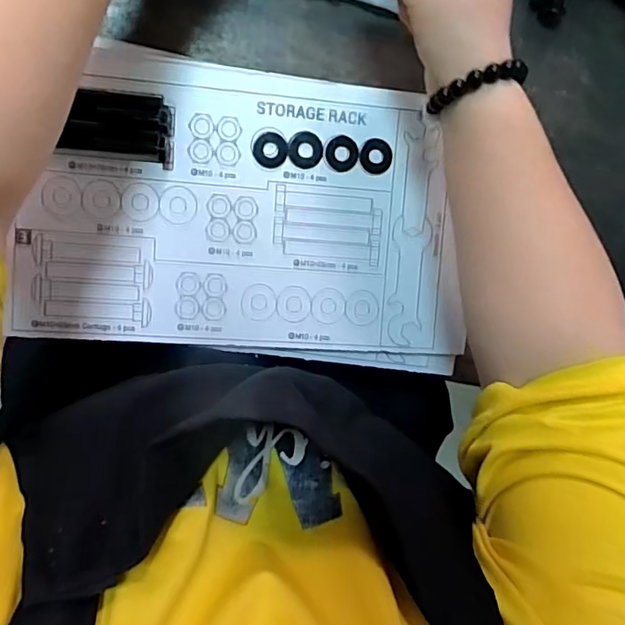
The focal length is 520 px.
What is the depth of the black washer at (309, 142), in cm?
36.8
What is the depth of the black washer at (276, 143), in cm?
36.5
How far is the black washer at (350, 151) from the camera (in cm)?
37.2
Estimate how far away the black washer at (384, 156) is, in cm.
37.6
